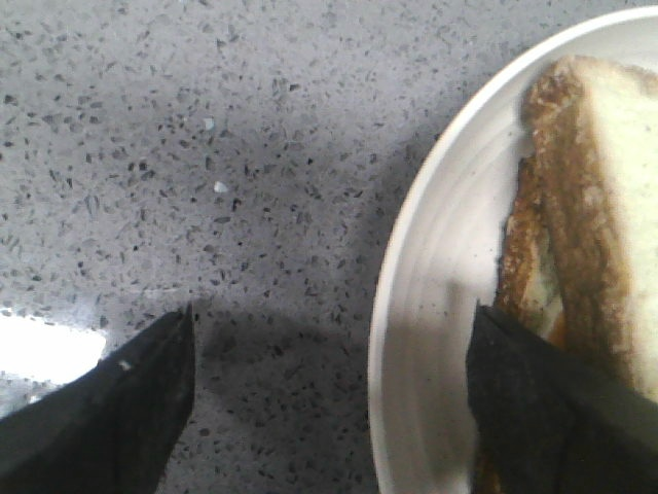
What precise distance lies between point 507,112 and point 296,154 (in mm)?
59

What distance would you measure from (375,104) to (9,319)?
11.0 cm

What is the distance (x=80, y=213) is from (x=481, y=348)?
10.1 centimetres

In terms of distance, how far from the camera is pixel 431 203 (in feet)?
0.427

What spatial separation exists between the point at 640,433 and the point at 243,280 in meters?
0.094

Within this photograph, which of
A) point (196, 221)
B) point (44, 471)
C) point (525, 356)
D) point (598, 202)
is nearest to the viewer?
point (44, 471)

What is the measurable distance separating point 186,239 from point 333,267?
4.0 centimetres

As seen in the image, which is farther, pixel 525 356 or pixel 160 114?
pixel 160 114

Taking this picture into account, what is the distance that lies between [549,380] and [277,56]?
0.350 ft

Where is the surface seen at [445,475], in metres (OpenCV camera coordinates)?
(0.031, 0.067, 0.135)

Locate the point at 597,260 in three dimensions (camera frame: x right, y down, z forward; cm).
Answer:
(5.8, 0.8, 11.0)

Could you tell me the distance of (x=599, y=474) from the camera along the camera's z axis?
0.069 metres

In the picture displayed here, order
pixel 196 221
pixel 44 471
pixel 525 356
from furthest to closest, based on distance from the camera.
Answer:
pixel 196 221 → pixel 525 356 → pixel 44 471

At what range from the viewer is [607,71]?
0.417 feet

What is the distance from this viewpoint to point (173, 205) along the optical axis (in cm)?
13.2

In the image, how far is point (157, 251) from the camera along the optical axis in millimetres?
130

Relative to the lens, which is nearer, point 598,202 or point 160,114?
point 598,202

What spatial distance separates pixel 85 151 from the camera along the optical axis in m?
0.129

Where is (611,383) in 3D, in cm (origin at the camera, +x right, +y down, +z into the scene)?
(4.4, 2.5, 7.9)

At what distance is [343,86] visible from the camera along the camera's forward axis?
145 mm

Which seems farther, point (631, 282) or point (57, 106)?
point (57, 106)

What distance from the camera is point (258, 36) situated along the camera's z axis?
14.1 centimetres

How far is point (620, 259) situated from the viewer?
0.107 metres
